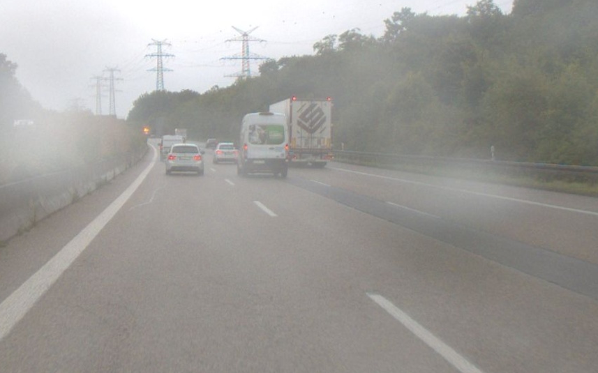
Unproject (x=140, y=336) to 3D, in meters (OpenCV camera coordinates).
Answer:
(-1.25, 1.13, 8.86)

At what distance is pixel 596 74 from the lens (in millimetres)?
56328

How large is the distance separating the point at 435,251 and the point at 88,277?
5.71 metres

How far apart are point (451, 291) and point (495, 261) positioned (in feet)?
11.3

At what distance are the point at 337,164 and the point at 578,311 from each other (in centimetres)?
5608

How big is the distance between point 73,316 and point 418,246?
8.24 meters

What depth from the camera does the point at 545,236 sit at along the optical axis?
1923 centimetres

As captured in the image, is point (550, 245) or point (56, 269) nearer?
point (56, 269)

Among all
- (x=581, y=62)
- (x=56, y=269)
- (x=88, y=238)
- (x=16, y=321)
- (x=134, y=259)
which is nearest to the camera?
(x=16, y=321)

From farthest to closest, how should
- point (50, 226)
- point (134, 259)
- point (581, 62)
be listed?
point (581, 62), point (50, 226), point (134, 259)

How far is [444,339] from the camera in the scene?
8901 mm

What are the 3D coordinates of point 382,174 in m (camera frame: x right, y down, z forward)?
(4.87, -0.67, 66.57)

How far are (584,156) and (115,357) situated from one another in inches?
1615

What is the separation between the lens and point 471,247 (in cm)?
1699

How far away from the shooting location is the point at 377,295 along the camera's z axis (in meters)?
11.5

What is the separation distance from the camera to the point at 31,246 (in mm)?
16084

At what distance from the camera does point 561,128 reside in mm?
50407

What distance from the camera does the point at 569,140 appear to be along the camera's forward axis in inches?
1970

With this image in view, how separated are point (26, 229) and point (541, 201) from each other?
641 inches

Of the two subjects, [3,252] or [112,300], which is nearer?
[112,300]

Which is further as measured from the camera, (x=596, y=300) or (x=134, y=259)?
(x=134, y=259)

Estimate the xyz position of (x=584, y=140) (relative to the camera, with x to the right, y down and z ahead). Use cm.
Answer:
(1128, -176, 4567)

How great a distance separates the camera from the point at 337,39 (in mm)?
66387
